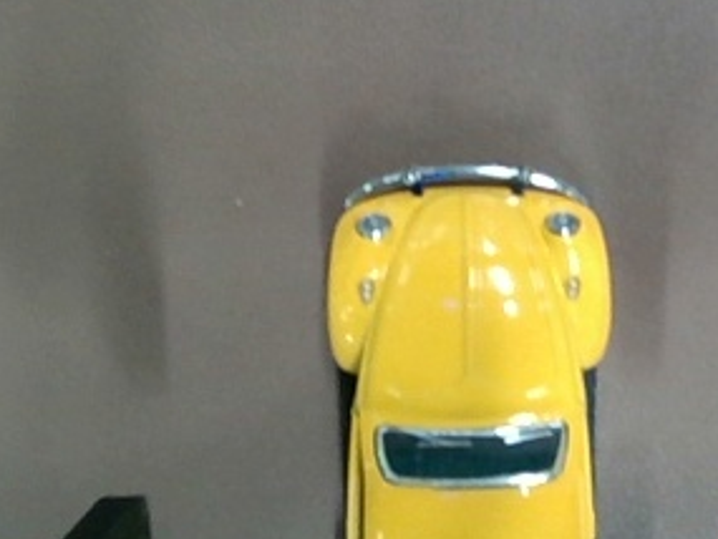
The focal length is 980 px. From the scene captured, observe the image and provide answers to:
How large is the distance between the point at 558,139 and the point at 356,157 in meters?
0.036

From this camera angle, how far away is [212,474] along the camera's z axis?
0.191 metres

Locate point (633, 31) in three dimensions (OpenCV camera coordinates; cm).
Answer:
(4.8, -4.2, 16.5)

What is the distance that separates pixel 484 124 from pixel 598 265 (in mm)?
34

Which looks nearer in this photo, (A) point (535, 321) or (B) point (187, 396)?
(A) point (535, 321)

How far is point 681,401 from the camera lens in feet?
0.596

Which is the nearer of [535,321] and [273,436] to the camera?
[535,321]

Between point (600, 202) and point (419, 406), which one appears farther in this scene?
point (600, 202)

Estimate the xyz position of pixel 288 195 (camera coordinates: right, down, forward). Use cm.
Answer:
(-1.2, -1.3, 17.7)

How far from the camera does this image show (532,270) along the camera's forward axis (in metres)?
0.149

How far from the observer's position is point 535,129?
0.560 feet

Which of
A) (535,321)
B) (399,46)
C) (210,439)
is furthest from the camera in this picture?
(210,439)

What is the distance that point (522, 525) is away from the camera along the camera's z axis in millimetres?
149

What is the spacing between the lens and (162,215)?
0.589ft

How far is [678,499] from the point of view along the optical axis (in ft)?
0.613

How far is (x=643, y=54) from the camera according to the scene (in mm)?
166

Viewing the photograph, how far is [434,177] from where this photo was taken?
16.6cm

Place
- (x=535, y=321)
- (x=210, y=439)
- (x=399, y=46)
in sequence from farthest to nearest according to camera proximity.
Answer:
(x=210, y=439), (x=399, y=46), (x=535, y=321)

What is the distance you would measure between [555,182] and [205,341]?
0.070m

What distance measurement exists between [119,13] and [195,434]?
77mm

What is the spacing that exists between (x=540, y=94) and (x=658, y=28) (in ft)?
0.079

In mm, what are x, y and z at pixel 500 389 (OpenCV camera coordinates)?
(21, 18, 147)
